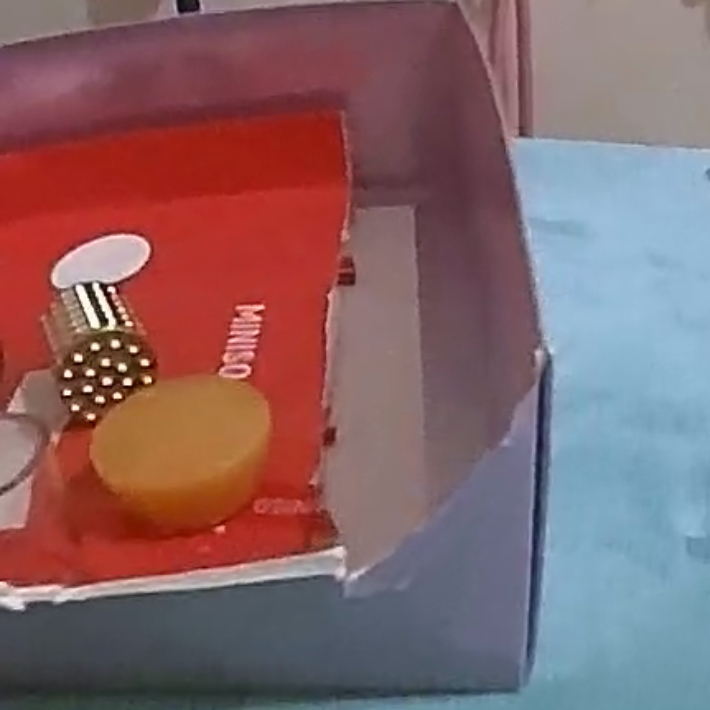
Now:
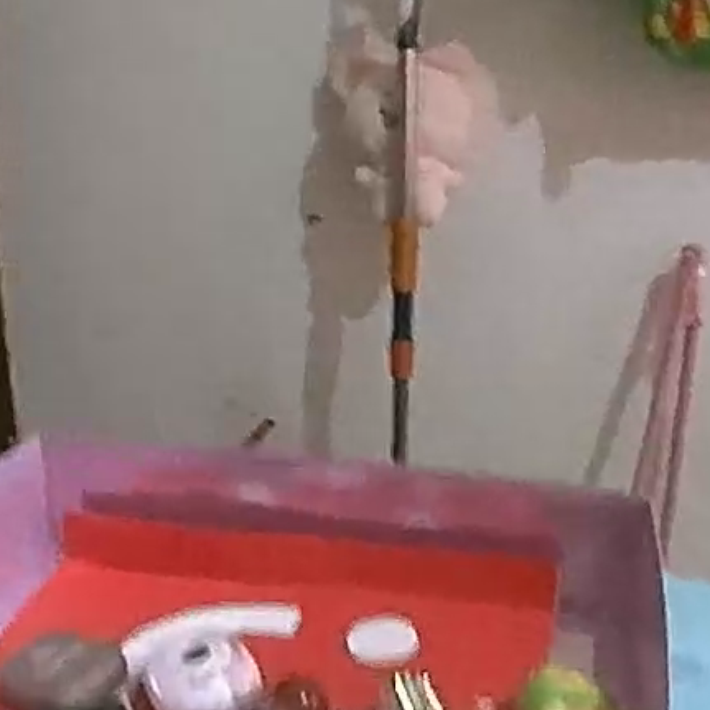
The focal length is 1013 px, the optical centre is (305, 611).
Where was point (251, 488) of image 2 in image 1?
out of view
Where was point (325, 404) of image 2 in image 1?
hidden
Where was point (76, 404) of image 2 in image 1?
out of view
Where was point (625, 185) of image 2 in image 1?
out of view
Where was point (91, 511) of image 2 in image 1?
out of view
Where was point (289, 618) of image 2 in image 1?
out of view
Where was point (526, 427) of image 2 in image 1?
hidden
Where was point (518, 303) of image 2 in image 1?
out of view
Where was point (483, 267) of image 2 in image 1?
out of view
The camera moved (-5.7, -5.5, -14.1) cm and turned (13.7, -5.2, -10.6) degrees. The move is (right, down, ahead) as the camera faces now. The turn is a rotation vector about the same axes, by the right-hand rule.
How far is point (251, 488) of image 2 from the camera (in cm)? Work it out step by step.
Same point in image 1: out of view, so can't triangulate
Depth ≈ 49.4 cm
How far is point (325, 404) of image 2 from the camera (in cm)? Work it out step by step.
Same point in image 1: hidden, so can't triangulate
Depth ≈ 151.8 cm
